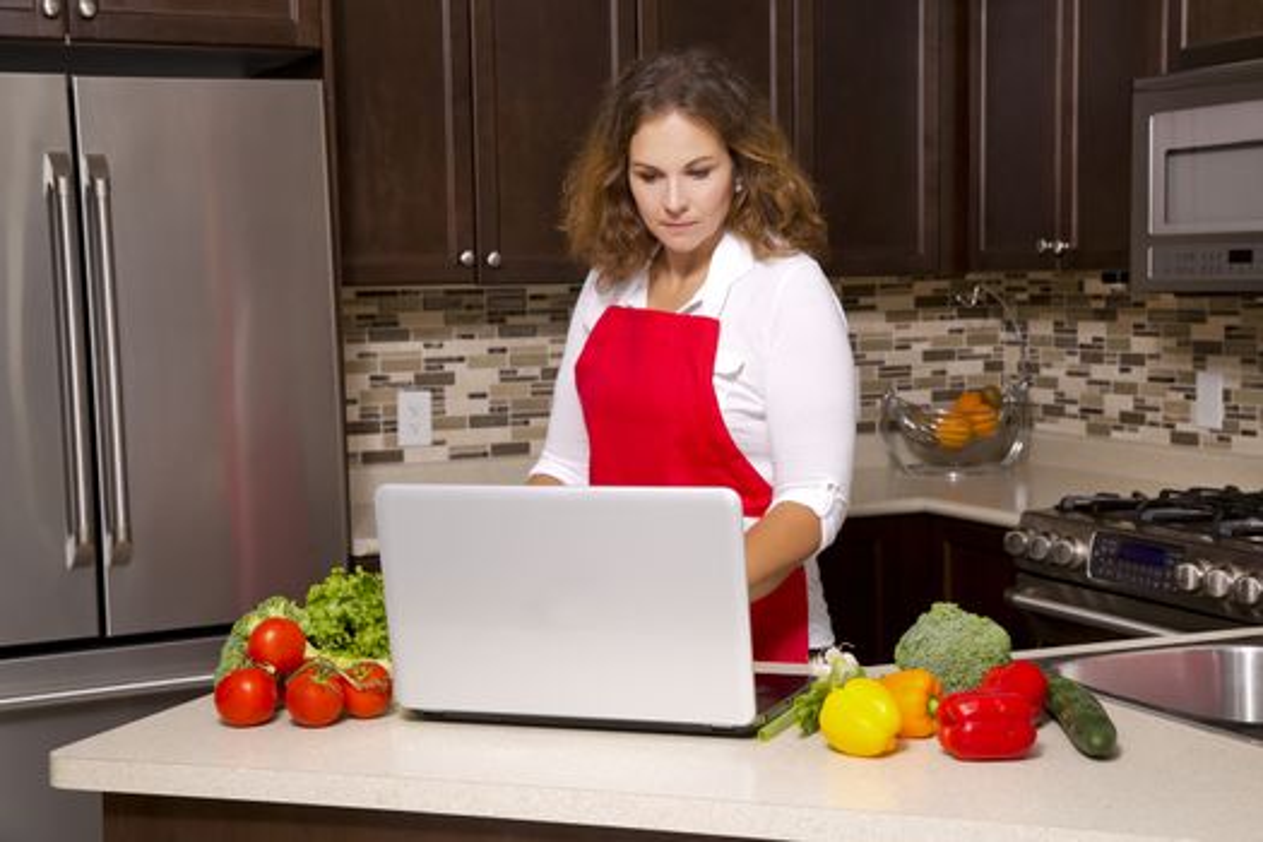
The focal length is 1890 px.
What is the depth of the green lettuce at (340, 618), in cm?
219.3
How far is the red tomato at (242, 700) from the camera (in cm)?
208.2
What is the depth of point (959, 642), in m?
2.051
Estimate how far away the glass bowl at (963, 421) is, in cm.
450.0
